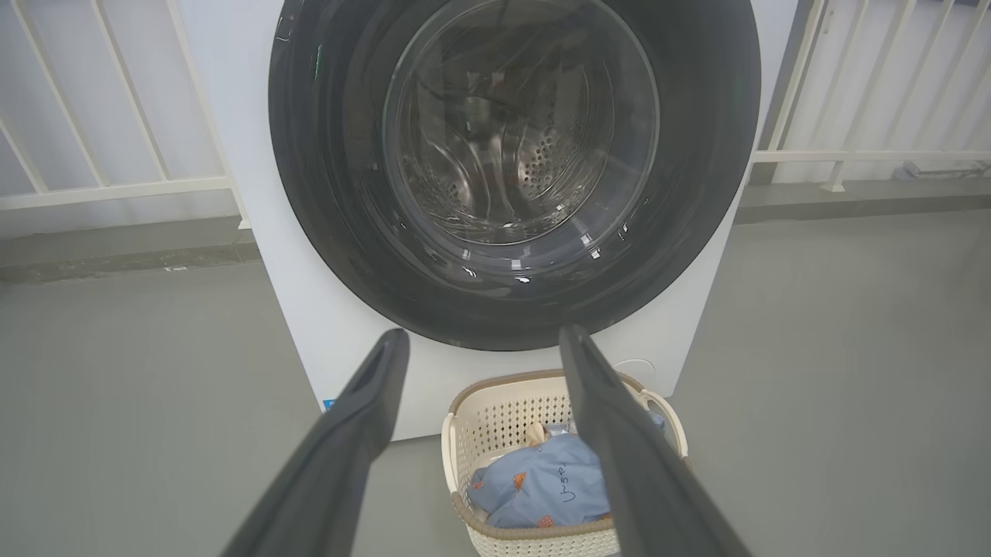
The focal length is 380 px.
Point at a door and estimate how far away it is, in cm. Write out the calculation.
Pixel: (325, 233)
Opposite edges: (280, 175), (742, 175)
Apparent size = 742 - 280 = 462 px
Real size ≈ 46.3 cm
Distance from the camera = focal length * real size / apparent size = 380 * 46.3 / 462 = 38.1 cm
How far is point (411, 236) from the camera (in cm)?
42.5
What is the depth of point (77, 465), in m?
0.574
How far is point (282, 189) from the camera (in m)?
0.375
